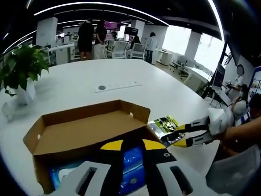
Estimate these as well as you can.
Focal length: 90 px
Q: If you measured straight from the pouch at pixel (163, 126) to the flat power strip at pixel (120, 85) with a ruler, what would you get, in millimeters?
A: Taking depth into account, the pouch at pixel (163, 126) and the flat power strip at pixel (120, 85) are 314 millimeters apart.
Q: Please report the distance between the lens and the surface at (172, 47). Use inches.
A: Relative to the camera, the surface at (172, 47) sits at a depth of 172.5 inches.
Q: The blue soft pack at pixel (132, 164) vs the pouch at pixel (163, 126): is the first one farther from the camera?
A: No
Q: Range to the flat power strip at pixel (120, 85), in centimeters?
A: The flat power strip at pixel (120, 85) lies at roughly 51.2 centimeters from the camera.
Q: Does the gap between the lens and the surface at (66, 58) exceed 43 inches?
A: Yes
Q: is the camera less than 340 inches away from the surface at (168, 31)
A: Yes
